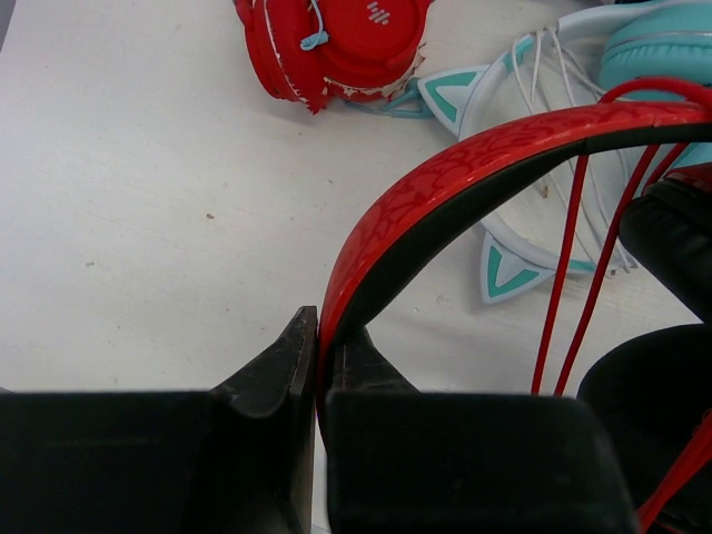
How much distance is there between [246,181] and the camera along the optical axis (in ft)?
1.194

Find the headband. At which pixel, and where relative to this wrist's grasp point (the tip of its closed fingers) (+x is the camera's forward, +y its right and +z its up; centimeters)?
[467,167], offset (-5.0, 3.3, 4.0)

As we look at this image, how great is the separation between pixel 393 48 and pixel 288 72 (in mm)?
73

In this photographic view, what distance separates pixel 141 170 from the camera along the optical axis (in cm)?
37.9

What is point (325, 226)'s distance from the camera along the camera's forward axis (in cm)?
35.2

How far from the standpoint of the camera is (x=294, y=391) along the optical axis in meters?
0.081

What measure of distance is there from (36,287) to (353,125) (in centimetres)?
31.8

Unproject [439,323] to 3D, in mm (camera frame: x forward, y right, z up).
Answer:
(336, 71, -40)

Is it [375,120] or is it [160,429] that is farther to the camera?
[375,120]

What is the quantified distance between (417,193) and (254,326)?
280mm

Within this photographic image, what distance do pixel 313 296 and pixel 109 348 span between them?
188 mm

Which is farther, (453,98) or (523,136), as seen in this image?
(453,98)

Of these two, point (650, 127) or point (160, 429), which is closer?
point (160, 429)

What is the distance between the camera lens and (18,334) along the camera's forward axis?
1.289 feet

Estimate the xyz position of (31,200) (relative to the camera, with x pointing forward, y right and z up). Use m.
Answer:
(0.395, -0.289, 0.064)

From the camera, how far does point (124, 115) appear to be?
0.383 metres

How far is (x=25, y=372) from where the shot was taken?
391mm

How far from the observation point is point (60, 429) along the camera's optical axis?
1.30 inches
